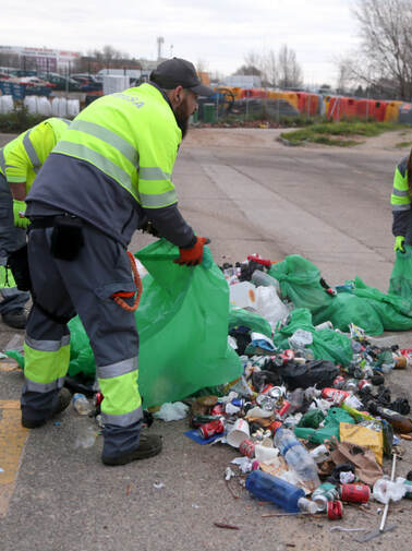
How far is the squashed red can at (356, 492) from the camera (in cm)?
314.3
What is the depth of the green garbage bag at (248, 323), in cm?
492.2
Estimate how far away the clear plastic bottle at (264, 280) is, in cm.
590.2
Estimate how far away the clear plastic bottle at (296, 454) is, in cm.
335.5
